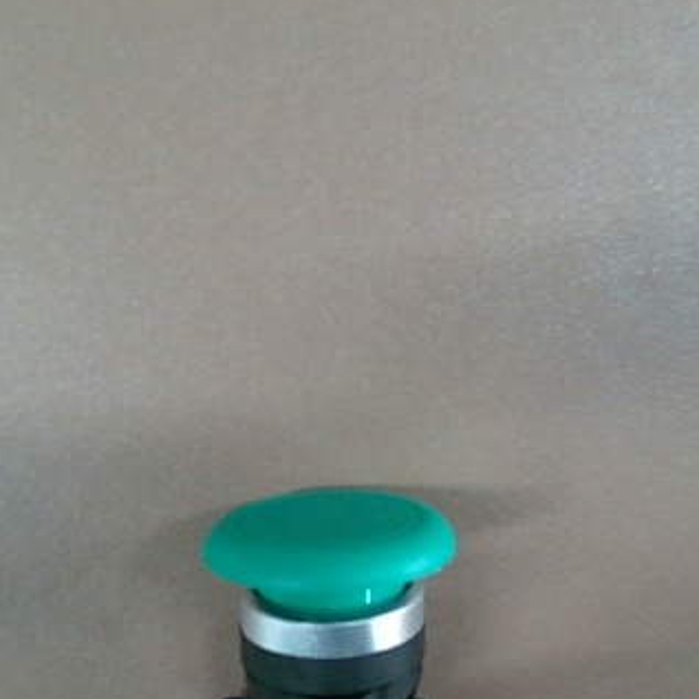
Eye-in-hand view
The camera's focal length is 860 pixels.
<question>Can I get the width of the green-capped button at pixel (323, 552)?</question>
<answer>3.8 centimetres</answer>
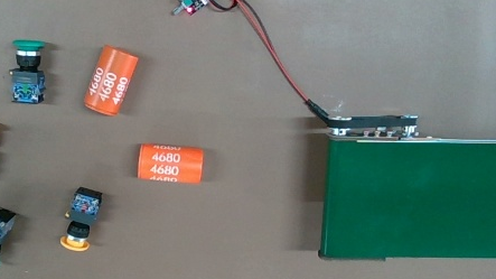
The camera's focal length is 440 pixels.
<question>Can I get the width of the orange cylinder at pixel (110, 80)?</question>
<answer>4.3 centimetres</answer>
